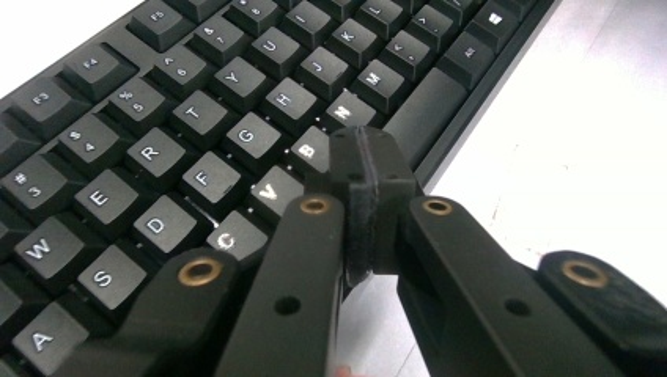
please estimate depth for the point at (x=283, y=151)
Answer in metres.
Answer:
0.115 m
please estimate depth for the point at (x=521, y=132)
Answer in metres.
Answer:
0.146 m
please estimate depth for the point at (x=609, y=52)
Answer in metres.
Answer:
0.168 m
